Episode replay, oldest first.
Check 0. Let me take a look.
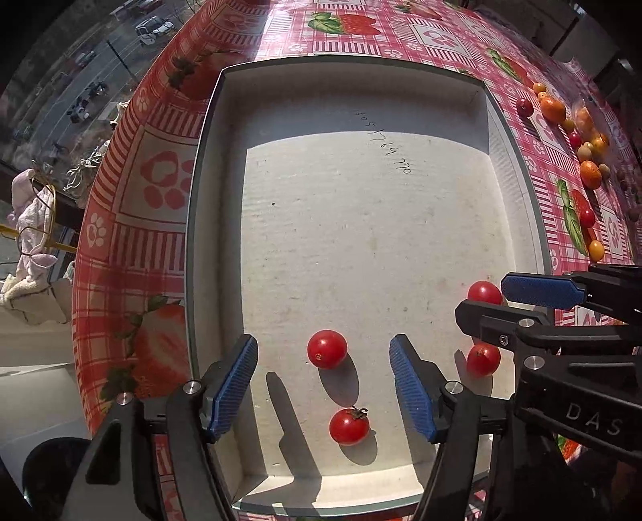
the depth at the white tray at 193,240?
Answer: 0.110 metres
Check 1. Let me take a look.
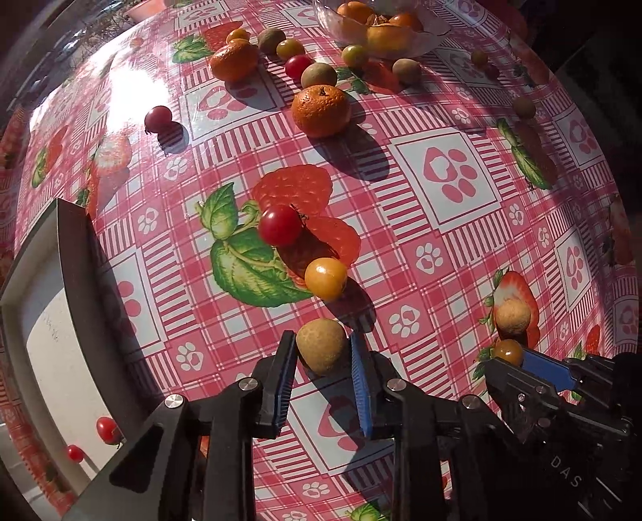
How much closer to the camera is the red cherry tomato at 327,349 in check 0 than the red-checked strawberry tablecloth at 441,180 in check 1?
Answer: 0.032 metres
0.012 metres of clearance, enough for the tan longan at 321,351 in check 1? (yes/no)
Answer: no
